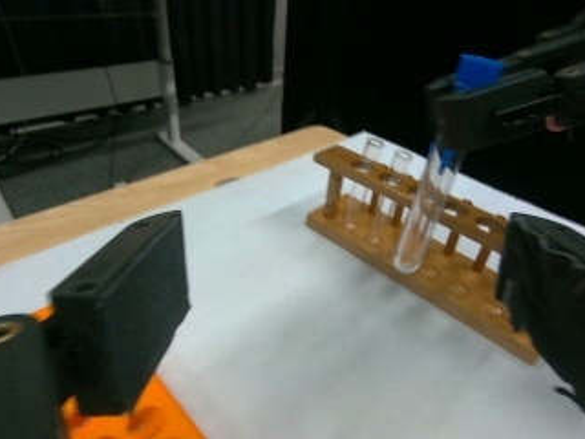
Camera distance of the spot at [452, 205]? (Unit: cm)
32.0cm.
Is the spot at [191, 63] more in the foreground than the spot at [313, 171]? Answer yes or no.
No.
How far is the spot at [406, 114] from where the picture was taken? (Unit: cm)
116.2cm.
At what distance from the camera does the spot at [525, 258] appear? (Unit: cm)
8.3cm.
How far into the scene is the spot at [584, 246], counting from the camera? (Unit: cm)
7.5cm.
